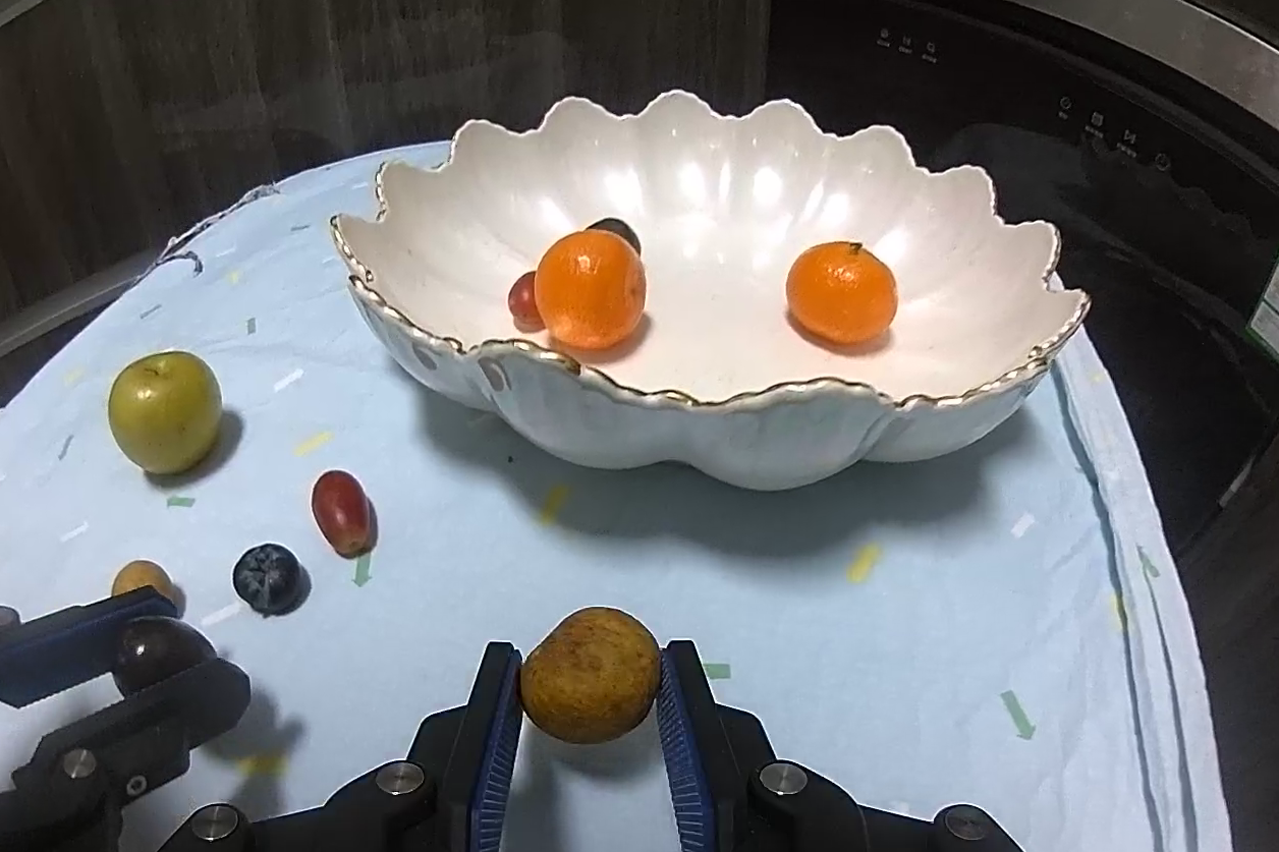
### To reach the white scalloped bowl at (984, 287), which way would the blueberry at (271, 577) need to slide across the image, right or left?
right

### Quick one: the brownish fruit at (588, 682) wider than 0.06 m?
No

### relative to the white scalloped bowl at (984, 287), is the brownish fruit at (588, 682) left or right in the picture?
left

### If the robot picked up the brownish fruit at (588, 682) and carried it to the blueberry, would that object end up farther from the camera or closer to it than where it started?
farther

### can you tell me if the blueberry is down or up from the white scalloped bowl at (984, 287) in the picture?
down

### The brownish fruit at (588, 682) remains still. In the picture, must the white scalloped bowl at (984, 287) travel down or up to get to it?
down

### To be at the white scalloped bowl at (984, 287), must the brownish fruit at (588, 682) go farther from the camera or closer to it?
farther

